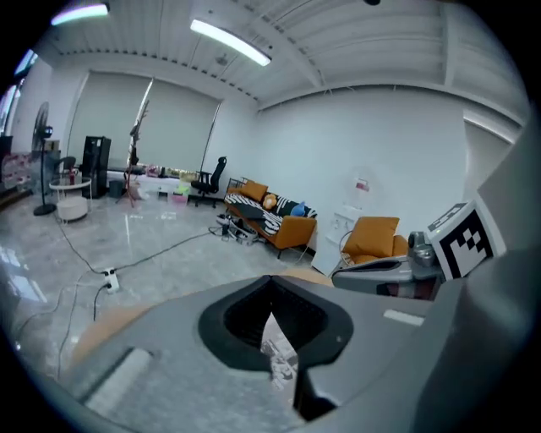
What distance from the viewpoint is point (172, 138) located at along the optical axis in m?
2.352

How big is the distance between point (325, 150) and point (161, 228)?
2567mm

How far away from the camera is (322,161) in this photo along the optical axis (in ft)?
5.886

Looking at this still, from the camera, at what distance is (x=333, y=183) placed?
1654 mm

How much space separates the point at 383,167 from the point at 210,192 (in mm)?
3191

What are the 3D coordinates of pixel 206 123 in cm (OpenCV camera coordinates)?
(-167.0, -238.5, 269.9)

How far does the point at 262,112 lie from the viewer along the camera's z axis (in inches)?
122.30

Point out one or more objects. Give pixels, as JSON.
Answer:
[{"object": "book", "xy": [278, 359]}]

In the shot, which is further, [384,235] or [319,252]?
[319,252]

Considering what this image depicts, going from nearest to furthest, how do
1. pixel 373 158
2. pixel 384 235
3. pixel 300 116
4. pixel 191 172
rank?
pixel 384 235
pixel 373 158
pixel 300 116
pixel 191 172

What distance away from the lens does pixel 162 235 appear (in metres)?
1.250

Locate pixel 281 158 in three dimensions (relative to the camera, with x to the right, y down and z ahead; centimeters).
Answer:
(20.4, -117.9, 250.3)

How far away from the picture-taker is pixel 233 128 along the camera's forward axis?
3.003m

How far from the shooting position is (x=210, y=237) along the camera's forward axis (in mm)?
1608

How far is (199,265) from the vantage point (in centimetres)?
106.9

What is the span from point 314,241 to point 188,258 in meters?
1.652

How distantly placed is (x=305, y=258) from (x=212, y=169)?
10.079ft

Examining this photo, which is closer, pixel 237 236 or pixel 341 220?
pixel 341 220
